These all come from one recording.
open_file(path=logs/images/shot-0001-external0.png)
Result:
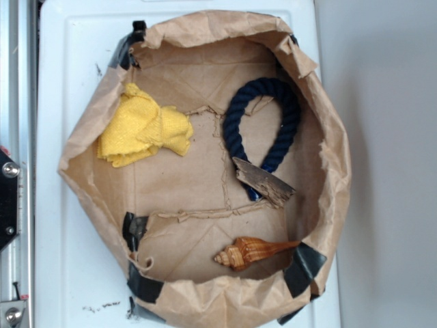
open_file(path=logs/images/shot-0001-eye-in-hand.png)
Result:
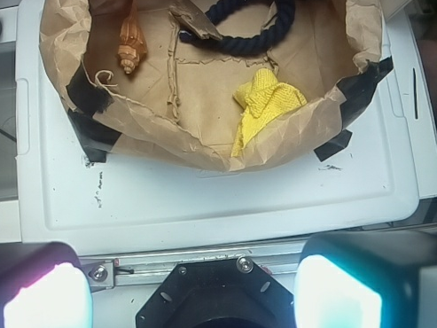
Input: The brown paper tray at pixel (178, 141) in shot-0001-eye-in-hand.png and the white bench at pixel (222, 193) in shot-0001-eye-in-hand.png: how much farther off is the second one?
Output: 123 mm
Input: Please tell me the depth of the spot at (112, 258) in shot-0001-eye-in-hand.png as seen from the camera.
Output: 286 mm
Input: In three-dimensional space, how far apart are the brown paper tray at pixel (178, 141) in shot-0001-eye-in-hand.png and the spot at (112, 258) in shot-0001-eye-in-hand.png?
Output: 173 mm
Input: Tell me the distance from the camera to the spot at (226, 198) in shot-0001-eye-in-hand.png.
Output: 302 mm
